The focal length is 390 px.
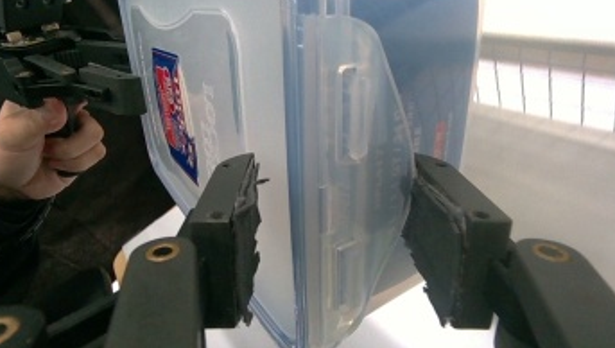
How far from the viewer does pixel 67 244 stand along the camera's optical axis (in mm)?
1174

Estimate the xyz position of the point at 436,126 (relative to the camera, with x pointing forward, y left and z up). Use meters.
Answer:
(0.114, -0.037, 0.014)

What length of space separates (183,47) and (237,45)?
0.067m

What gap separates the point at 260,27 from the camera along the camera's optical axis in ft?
0.305

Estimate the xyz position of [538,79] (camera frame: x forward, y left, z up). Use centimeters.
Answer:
(38.2, -22.6, 9.2)

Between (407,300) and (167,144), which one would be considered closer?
(167,144)

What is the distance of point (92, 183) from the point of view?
1.167 metres

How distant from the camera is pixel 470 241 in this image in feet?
0.237

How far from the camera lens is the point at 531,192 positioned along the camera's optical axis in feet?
1.049

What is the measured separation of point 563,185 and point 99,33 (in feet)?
1.225

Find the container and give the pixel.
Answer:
(277, 83)

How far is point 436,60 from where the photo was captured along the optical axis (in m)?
0.098

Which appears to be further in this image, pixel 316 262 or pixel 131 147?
pixel 131 147

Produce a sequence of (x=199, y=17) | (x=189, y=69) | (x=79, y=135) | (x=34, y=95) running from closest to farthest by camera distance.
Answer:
(x=199, y=17), (x=189, y=69), (x=34, y=95), (x=79, y=135)

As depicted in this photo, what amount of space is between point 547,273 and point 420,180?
3.6cm

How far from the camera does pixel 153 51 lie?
0.195m

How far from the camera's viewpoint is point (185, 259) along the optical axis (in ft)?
0.210

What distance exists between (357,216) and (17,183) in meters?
0.301
